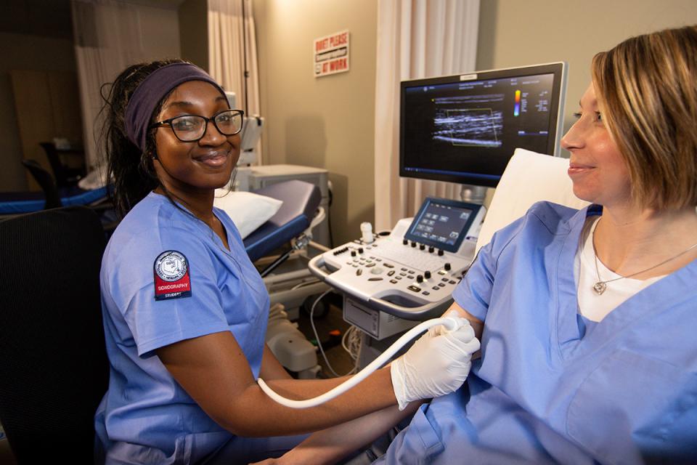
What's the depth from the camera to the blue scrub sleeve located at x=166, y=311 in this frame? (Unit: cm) Approx. 65.4 cm
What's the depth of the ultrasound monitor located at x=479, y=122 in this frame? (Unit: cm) Approx. 119.5 cm
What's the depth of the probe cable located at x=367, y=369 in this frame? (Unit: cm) Approx. 63.0 cm
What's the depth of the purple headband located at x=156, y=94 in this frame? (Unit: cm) Approx. 73.7 cm
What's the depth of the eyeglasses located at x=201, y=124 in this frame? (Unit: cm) Approx. 76.3 cm
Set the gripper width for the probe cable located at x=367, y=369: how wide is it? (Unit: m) Approx. 0.012 m
